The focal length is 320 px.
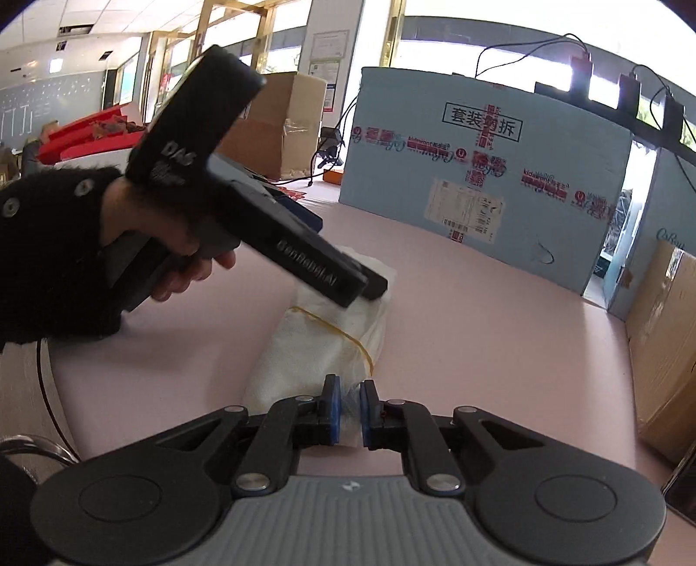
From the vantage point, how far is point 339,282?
0.157 m

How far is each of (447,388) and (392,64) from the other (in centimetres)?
256.8

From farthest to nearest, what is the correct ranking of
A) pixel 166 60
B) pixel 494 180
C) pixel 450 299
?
pixel 166 60
pixel 494 180
pixel 450 299

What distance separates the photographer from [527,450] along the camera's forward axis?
0.201ft

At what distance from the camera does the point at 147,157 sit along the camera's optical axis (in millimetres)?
117

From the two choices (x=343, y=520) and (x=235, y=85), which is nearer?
(x=343, y=520)

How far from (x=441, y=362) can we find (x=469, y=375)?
0.023 m

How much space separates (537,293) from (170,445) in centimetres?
43.4

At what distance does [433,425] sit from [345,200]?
0.568 meters

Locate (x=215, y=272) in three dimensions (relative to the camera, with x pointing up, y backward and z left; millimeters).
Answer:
(35, -283, 124)

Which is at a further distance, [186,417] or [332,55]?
[332,55]

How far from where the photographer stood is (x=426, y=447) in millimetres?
69

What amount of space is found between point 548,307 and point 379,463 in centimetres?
32.1

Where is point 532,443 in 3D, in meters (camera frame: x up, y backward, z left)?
(-0.034, -0.068, -0.046)

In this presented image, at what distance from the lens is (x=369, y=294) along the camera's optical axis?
0.212 meters

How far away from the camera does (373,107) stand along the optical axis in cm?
49.6

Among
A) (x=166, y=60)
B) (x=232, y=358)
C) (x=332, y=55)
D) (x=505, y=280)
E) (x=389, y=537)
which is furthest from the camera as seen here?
(x=166, y=60)

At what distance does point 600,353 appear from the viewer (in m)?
0.274

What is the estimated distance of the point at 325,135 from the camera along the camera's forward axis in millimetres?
1029

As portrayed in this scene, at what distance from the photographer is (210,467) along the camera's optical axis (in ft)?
0.200

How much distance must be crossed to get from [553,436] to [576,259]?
344 millimetres

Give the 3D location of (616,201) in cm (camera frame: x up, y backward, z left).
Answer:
(15.5, -32.9, -38.3)

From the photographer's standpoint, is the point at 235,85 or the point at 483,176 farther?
the point at 483,176
